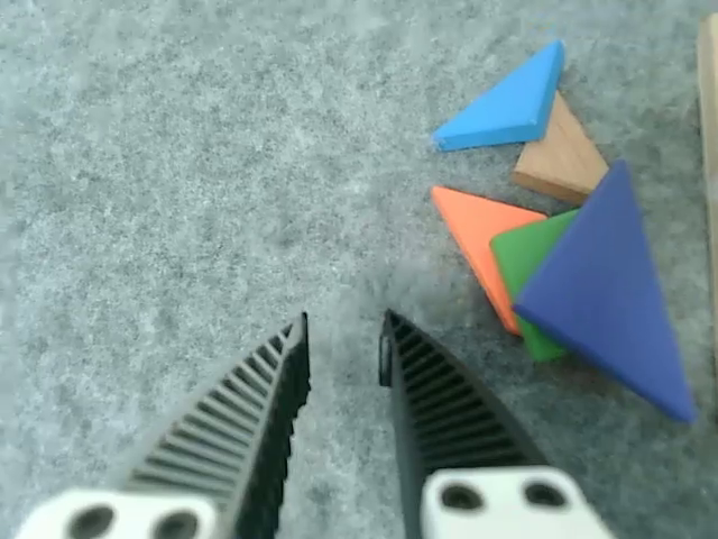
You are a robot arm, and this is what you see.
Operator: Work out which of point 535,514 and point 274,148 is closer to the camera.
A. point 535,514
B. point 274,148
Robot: A.
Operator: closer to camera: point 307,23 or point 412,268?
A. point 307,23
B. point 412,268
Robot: B.
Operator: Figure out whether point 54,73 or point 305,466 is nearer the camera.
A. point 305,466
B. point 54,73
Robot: A.
